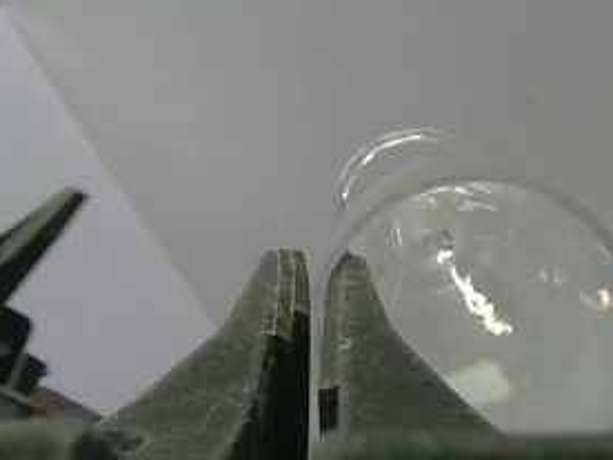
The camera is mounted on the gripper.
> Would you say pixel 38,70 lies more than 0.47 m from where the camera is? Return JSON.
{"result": true}
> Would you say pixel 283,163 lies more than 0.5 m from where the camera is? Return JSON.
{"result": true}
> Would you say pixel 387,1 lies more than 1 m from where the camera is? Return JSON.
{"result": false}
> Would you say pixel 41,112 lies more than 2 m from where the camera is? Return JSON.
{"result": false}
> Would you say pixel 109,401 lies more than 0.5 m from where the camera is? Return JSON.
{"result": true}
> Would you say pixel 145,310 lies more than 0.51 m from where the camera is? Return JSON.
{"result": true}
